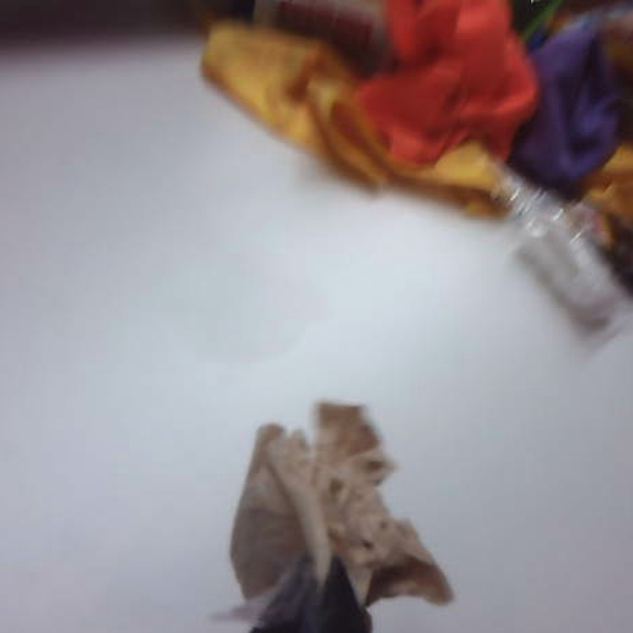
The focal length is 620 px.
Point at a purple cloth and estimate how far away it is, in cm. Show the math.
Pixel: (569, 138)
Endpoints: (554, 187), (589, 30)
Size in pixels = √((589 - 554)² + (187 - 30)²) = 161 px
Physical size ≈ 13.4 cm
Depth = focal length × physical size / size in pixels = 620 × 13.4 / 161 = 51.6 cm
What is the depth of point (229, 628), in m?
0.227
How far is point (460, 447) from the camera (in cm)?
32.5
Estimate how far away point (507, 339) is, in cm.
40.2
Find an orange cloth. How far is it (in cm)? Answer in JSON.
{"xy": [461, 83], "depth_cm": 48.8}
